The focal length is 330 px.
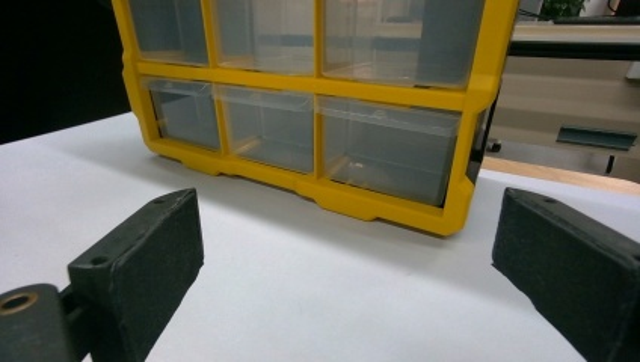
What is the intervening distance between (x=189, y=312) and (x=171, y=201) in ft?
0.508

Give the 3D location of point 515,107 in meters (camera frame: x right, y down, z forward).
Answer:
(0.761, -0.283, 1.266)

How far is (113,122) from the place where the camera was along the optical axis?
582 millimetres

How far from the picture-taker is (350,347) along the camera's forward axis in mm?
185

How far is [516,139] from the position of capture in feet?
4.289

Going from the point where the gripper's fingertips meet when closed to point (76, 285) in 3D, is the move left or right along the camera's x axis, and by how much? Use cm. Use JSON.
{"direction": "left", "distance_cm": 5.3}

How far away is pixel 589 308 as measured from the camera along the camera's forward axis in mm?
69

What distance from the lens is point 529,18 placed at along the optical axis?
1505 mm

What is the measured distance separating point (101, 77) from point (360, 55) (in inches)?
57.85

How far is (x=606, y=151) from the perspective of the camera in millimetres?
1195

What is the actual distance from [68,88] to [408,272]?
4.953 ft

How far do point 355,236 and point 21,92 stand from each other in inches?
56.28

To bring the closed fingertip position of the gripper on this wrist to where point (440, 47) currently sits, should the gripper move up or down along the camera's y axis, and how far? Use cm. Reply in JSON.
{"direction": "up", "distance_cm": 9.8}

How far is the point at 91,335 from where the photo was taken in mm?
60

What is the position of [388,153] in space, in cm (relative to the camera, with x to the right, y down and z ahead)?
(5.8, -2.3, 27.7)

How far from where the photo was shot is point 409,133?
0.852 feet

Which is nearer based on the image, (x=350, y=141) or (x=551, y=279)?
(x=551, y=279)

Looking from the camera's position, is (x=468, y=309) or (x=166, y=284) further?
(x=468, y=309)

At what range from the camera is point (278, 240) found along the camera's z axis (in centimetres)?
27.3

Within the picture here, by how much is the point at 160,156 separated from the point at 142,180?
7.2 centimetres

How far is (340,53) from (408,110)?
0.071 m

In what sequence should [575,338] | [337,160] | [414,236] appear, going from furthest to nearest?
1. [337,160]
2. [414,236]
3. [575,338]

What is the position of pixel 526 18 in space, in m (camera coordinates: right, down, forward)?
(0.955, -0.749, 1.503)

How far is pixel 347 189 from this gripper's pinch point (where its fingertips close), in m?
0.189

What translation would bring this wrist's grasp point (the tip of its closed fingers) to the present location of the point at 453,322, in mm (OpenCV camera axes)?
(73, 80, 87)

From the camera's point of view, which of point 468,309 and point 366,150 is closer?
point 468,309

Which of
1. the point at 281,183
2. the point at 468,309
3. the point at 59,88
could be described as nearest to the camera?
the point at 468,309
